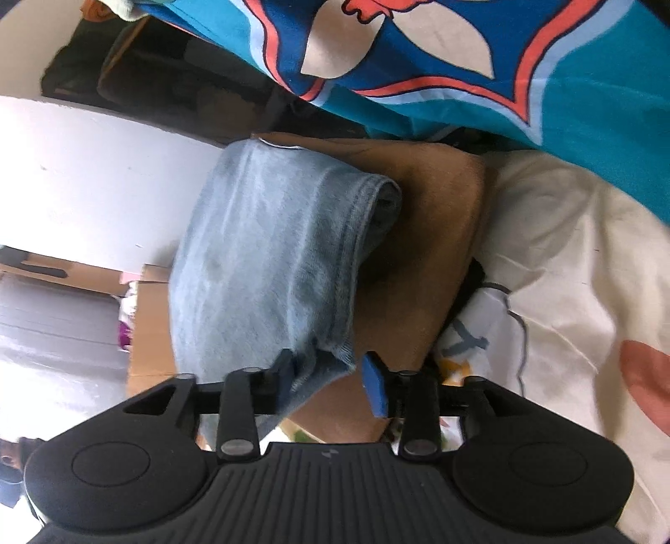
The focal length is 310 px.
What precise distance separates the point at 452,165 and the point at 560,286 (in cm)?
9.8

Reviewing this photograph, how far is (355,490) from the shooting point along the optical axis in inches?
1.87

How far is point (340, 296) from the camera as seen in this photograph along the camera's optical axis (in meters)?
0.156

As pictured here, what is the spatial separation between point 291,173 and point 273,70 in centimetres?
8.7

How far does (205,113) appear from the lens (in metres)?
0.539

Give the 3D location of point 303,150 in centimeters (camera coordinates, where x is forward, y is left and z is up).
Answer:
(21.2, 2.2, 10.5)

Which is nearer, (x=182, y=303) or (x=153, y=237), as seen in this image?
(x=182, y=303)

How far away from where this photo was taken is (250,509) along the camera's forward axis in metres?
0.042

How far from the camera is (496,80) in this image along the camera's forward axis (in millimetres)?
113

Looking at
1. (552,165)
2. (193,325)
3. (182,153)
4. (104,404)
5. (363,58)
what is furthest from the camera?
(104,404)

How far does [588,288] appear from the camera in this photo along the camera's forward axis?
0.135 meters

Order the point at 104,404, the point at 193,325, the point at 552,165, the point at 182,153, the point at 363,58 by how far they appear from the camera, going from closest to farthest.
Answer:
the point at 363,58 < the point at 552,165 < the point at 193,325 < the point at 182,153 < the point at 104,404

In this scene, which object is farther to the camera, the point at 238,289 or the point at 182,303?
the point at 182,303

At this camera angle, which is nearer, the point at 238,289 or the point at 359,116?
the point at 359,116

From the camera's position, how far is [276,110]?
374 mm

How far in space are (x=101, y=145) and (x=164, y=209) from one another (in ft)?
0.482

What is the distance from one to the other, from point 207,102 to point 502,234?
0.616 meters

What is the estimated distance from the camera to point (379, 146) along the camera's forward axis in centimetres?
19.9

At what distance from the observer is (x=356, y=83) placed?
0.436 ft

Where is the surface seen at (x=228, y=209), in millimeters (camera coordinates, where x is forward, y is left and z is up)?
(301, 108, 86)

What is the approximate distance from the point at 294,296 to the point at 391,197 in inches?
3.08

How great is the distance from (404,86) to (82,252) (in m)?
0.496

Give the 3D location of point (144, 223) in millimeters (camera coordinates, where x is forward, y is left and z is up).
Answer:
(407, 288, 108)
